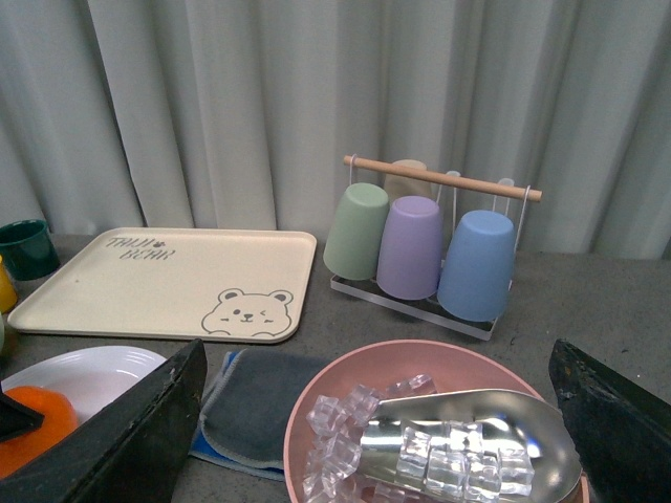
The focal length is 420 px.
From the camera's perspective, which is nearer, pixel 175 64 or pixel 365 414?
pixel 365 414

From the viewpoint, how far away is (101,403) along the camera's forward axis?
1.423 ft

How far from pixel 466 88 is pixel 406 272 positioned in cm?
31.8

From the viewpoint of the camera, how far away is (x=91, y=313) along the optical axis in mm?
564

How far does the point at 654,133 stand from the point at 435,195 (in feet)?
1.147

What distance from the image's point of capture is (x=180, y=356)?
8.9cm

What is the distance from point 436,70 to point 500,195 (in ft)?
0.701

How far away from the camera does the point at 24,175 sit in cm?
71.8

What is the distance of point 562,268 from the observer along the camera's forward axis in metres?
0.656

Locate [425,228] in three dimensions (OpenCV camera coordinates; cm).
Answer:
(9.8, -3.0, 45.8)

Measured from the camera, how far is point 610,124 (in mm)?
591

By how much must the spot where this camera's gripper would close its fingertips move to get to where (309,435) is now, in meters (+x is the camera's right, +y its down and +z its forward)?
(-0.028, 0.115, 0.220)

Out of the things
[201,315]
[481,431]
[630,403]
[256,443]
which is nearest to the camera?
[630,403]

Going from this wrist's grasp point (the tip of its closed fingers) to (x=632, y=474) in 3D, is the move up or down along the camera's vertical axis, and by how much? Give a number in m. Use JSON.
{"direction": "down", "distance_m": 0.017}

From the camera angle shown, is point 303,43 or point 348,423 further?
point 303,43

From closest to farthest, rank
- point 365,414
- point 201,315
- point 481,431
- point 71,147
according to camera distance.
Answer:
1. point 481,431
2. point 365,414
3. point 201,315
4. point 71,147

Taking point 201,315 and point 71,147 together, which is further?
point 71,147

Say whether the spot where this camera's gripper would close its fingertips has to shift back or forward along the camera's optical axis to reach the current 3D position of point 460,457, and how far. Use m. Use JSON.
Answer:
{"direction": "forward", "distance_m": 0.189}

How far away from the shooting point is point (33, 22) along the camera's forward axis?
56.0 cm

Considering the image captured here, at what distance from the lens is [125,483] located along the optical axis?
0.225 feet

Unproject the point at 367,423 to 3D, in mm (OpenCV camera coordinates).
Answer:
(24, 128, 318)

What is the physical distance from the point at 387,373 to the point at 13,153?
2.361ft

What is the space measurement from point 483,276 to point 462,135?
30.9cm

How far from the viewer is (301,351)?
504mm

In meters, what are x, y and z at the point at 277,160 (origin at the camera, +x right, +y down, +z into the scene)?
(-0.095, -0.156, 0.679)

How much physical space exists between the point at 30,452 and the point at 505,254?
46.1cm

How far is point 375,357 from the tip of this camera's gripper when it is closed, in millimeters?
277
